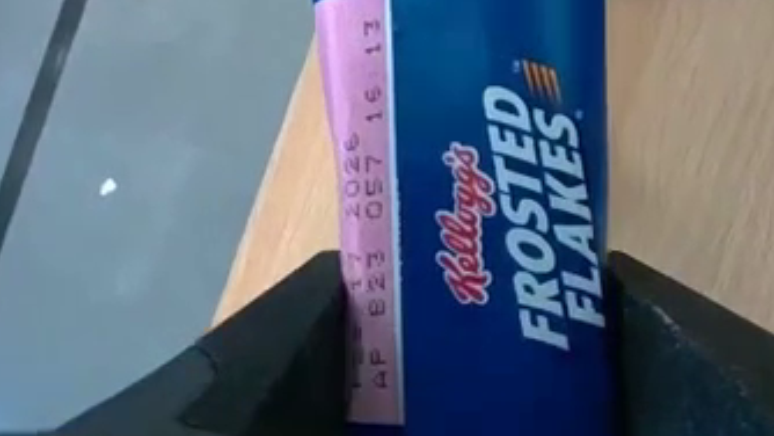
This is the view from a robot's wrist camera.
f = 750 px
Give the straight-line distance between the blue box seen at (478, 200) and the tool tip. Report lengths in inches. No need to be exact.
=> 1 inch from the fingertips.
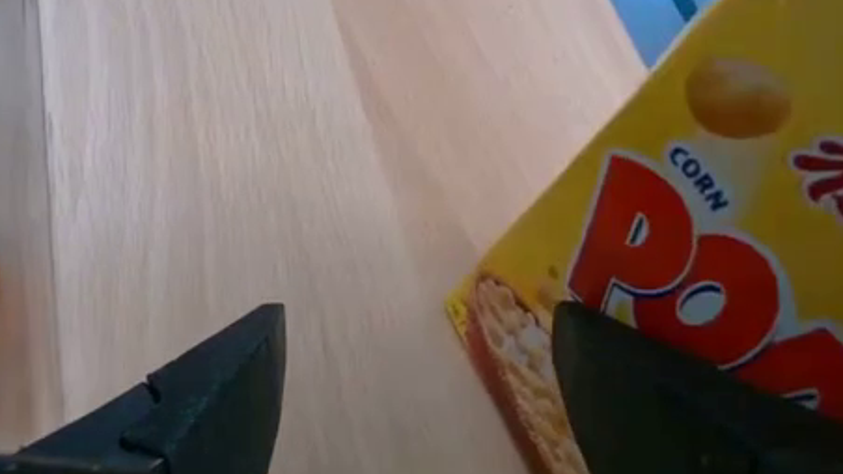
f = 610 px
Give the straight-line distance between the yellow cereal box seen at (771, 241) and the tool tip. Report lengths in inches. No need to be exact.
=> 2 inches from the fingertips.
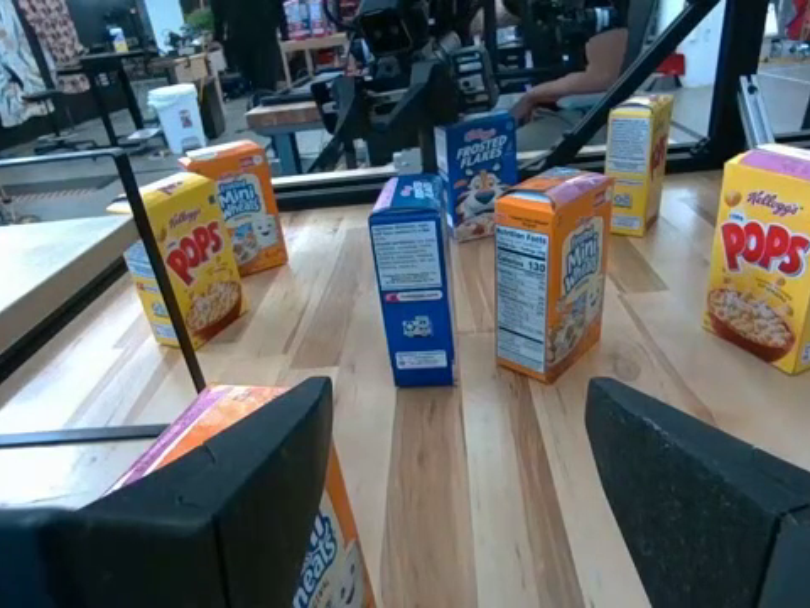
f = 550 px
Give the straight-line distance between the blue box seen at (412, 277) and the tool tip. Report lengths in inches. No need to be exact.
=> 9 inches from the fingertips.
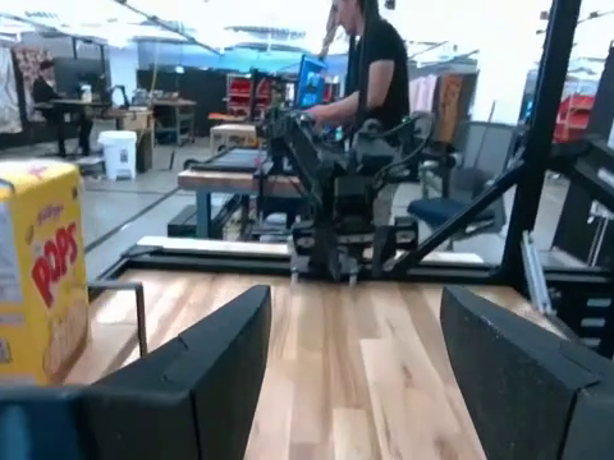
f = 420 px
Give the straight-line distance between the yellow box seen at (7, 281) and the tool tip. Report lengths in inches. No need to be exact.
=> 7 inches from the fingertips.
